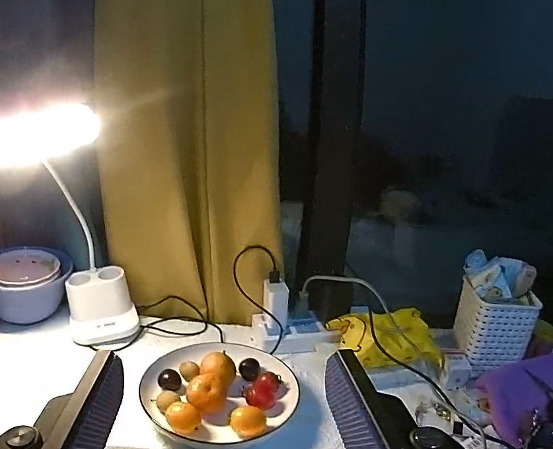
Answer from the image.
How far does pixel [489, 366] lie from the point of view of this shot (mm)?
476
How far does pixel [168, 155] lie from the point of view of this shot (mm)?
493
How far does pixel [546, 65] lie from the point of view of this shot (mm)?
590
How far does pixel [475, 227] lie from the point of view of this shot (mm)?
669
